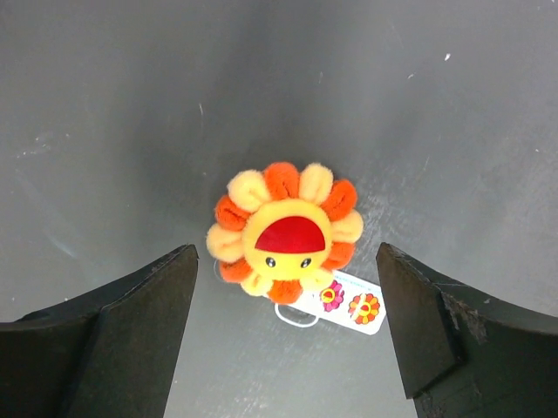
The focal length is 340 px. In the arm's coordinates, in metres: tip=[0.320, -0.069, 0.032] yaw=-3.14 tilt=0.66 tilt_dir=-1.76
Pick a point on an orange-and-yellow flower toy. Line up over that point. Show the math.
Orange-and-yellow flower toy: pixel (288, 228)
Where the gripper would land: (285, 253)
Gap right in the image ≈ 0.000 m
Gap up in the image ≈ 0.013 m
Image right, in the arm's axes = (cos(yaw), sin(yaw)) = (cos(-3.14), sin(-3.14)) = (-1.000, -0.002)
Image up, in the arm's axes = (-sin(yaw), cos(yaw)) = (0.002, -1.000)
Move = gap right · image right + gap up · image up = 0.000 · (-1.000, -0.002) + 0.013 · (0.002, -1.000) = (0.000, -0.013) m
New position = tip + move = (0.320, -0.069) + (0.000, -0.013) = (0.320, -0.082) m
Length of the move = √(0.000² + (-0.013)²) = 0.013 m
Lined up to begin with (within 0.02 m)? 0.013 < 0.02, so yes
